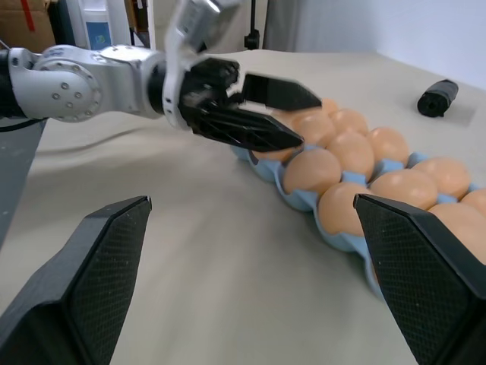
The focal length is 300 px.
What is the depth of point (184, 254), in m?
0.21
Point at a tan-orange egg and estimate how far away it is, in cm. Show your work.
Location: (314, 170)
Edge pixels: (286, 170), (341, 171)
Span in the image = √((341 − 286)² + (171 − 170)²) = 55 px
Physical span ≈ 4.3 cm
Depth = focal length × physical span / span in the image = 300 × 4.3 / 55 = 23.5 cm
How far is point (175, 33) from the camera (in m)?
0.21
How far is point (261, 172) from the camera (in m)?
0.26
